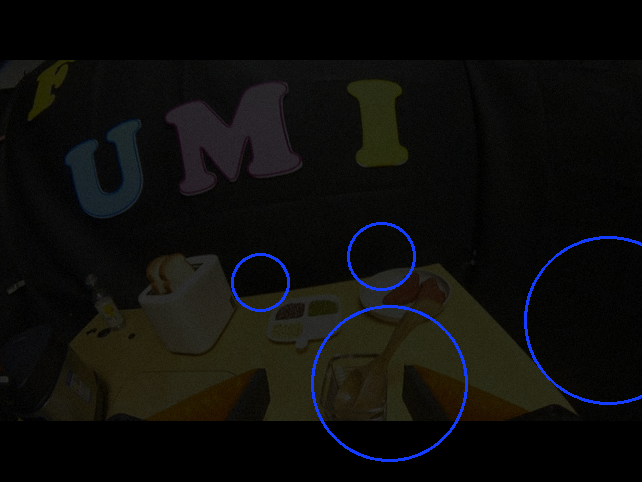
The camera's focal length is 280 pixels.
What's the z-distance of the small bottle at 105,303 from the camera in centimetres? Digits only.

55.7

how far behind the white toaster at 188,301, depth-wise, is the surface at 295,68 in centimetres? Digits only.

16.6

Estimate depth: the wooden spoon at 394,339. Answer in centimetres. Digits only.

27.6

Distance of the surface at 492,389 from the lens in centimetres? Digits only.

27.4

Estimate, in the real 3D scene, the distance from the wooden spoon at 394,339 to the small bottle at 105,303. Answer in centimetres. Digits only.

74.1

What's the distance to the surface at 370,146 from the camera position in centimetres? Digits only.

73.6

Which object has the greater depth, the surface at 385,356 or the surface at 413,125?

surface at 413,125

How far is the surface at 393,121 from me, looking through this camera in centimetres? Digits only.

72.3

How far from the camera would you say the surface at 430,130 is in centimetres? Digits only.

74.3

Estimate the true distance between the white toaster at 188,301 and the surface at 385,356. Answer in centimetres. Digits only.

38.0

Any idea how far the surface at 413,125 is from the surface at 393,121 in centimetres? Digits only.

6.9

